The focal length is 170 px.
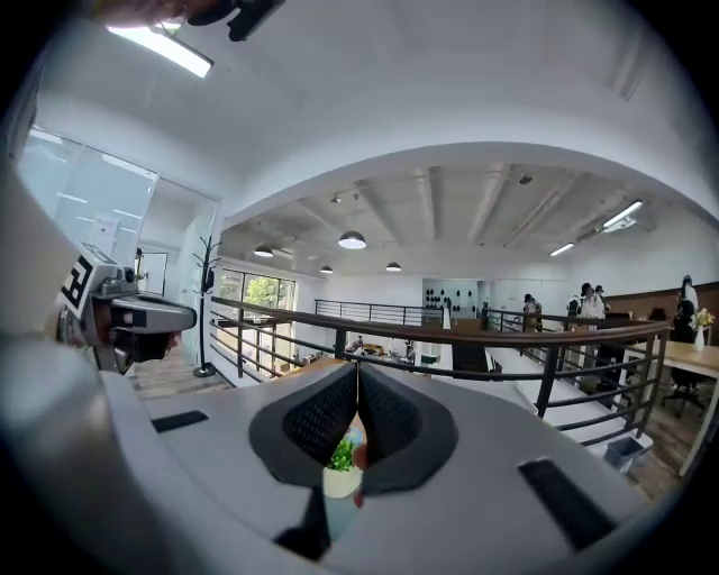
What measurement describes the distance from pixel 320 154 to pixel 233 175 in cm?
178.5

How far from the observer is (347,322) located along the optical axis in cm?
105.4

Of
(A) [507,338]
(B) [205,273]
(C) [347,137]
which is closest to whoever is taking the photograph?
(A) [507,338]

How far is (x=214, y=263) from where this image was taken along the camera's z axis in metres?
1.77

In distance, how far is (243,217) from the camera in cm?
197.3

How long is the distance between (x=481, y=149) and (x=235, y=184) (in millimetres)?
3042

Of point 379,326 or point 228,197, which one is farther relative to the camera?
point 228,197

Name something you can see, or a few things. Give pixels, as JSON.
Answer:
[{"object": "flower", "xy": [339, 455]}]

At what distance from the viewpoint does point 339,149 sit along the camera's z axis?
1219mm

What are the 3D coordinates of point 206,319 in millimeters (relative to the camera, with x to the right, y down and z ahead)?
(-1965, 440, 1697)

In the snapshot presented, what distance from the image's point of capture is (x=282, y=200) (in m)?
1.62

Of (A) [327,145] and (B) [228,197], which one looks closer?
(A) [327,145]

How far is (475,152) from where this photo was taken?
817 mm

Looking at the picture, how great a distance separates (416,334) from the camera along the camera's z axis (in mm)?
858

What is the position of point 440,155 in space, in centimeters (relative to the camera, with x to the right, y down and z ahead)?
(53.8, -87.3, 92.3)

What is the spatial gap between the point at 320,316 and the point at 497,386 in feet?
3.58

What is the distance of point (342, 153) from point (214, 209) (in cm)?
200.5

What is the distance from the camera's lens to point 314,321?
1.17 metres
